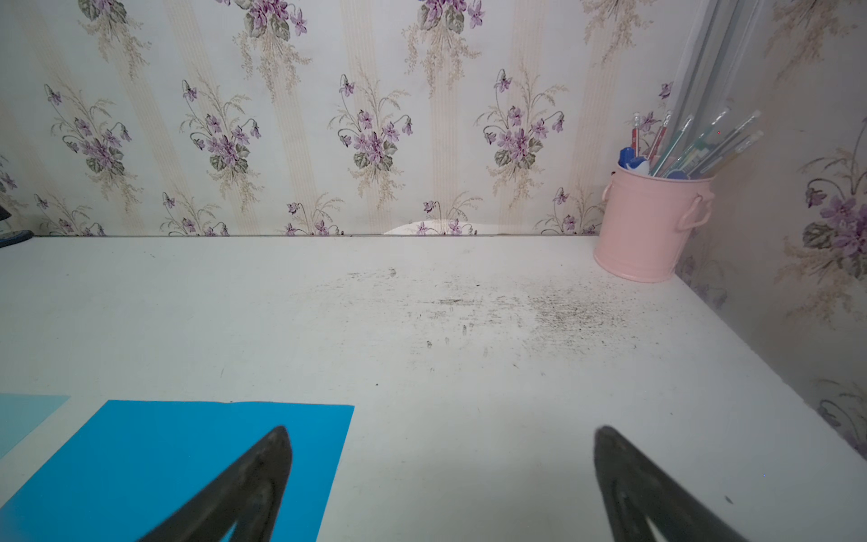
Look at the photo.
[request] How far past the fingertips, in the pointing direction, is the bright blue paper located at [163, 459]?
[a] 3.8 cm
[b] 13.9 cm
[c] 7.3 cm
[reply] [c]
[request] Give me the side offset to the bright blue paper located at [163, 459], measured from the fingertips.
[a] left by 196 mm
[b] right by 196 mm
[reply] [a]
